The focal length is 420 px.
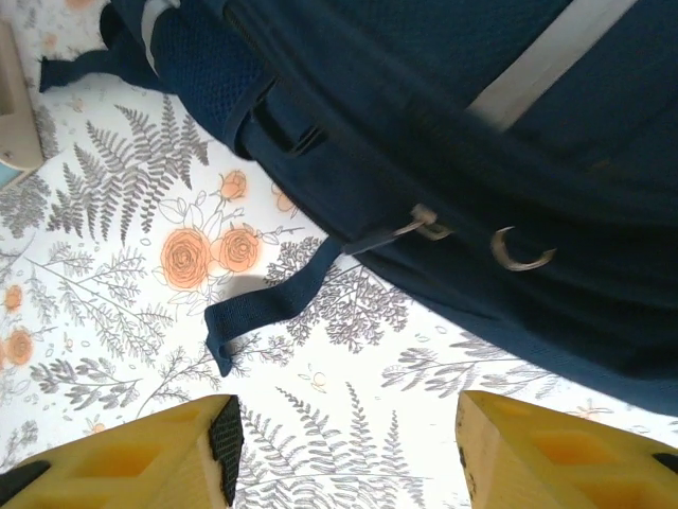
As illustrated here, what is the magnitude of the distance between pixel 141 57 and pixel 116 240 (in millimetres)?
122

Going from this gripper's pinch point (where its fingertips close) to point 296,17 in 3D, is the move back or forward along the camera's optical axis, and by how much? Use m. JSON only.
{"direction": "forward", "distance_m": 0.032}

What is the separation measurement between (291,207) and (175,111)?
113 mm

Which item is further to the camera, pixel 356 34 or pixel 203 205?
pixel 203 205

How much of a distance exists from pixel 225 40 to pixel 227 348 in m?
0.17

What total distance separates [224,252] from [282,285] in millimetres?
47

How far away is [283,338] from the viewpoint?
0.775 feet

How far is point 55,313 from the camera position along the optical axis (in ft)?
1.01

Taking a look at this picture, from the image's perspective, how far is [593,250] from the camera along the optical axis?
0.10 meters

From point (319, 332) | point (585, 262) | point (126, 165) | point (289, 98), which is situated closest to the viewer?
point (585, 262)

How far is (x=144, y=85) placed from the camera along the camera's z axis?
10.37 inches

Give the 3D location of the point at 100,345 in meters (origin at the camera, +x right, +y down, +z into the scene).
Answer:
(-0.171, 0.064, 0.289)

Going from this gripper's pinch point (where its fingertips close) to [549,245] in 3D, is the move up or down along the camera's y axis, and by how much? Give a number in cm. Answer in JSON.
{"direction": "up", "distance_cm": 3.8}

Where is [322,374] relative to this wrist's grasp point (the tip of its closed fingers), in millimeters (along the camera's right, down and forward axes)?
(-12, 30, 133)

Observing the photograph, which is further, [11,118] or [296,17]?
[11,118]

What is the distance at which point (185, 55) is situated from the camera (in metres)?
0.20

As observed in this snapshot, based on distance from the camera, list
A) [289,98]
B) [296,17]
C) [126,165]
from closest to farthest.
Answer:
[296,17] → [289,98] → [126,165]

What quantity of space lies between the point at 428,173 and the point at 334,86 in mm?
40

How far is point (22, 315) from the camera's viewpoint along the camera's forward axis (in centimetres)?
32.1

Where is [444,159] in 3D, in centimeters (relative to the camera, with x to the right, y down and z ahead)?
(2.6, -2.4, 10.5)

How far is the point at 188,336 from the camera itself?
261mm

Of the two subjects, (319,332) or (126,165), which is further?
(126,165)

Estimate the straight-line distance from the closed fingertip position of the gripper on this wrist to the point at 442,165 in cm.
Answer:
6.5

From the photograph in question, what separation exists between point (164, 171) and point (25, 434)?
0.23 meters

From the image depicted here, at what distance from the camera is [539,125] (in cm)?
8.6

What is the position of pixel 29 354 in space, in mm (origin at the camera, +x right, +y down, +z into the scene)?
(-242, 78, 316)

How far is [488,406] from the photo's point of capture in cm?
8.0
